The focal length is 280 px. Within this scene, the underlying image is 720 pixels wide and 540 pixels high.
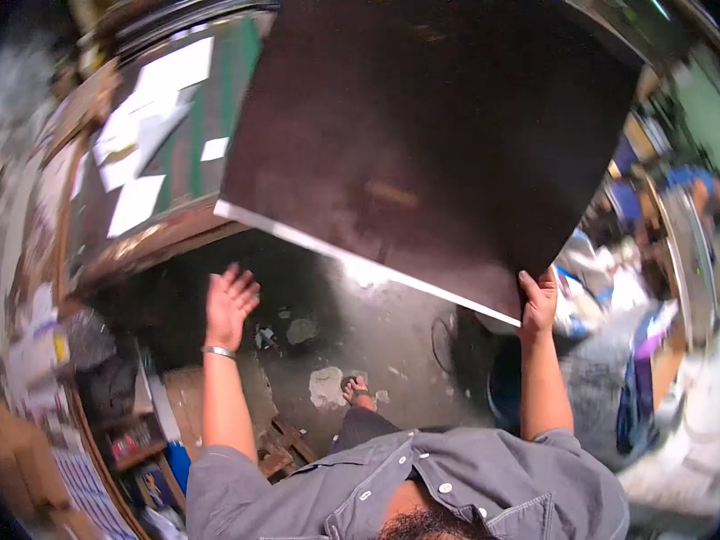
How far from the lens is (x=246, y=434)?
37.9cm

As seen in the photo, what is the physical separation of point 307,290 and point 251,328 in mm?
323

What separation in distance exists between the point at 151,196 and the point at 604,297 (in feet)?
4.73

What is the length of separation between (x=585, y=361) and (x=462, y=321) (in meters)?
0.68

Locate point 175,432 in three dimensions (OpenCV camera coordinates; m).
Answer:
(-0.895, 0.780, 0.953)

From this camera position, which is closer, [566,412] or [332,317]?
[566,412]

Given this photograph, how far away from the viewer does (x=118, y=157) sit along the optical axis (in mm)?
542

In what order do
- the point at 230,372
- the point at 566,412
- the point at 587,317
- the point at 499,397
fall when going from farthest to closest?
the point at 499,397 → the point at 587,317 → the point at 230,372 → the point at 566,412

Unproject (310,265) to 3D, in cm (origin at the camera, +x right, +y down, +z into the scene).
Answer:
(-23.2, -2.0, 130.5)

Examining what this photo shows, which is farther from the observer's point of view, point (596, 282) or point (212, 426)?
point (596, 282)

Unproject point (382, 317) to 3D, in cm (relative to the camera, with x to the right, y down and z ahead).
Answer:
(10.8, 22.9, 132.3)

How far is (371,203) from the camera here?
0.40 metres

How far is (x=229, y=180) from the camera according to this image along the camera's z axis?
0.42m

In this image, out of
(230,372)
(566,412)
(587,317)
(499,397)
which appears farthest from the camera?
(499,397)

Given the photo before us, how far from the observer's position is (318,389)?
119.6cm

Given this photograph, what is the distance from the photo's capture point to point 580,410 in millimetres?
575

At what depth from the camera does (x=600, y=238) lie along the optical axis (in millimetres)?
1299

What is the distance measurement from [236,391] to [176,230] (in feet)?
1.36

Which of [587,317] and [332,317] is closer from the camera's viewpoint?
[587,317]

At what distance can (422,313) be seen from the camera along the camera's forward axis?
1.33 meters

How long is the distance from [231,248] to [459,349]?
123.4 cm

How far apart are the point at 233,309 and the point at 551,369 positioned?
0.57 metres

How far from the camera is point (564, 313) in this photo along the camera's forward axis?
67.1 cm
